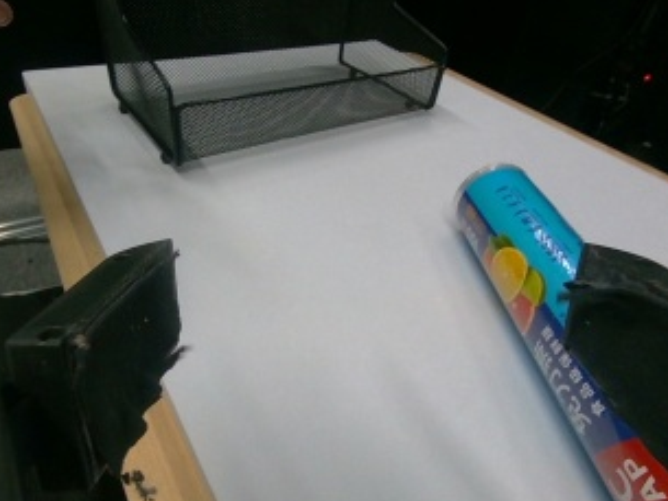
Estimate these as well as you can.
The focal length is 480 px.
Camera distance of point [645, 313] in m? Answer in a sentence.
Along the camera's viewing axis, point [645, 313] is 0.072 metres out.

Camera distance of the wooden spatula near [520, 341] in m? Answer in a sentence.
I don't see a wooden spatula.

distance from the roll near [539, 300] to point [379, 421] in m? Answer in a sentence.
The 3D distance between the roll near [539, 300] and point [379, 421] comes to 0.106 metres.

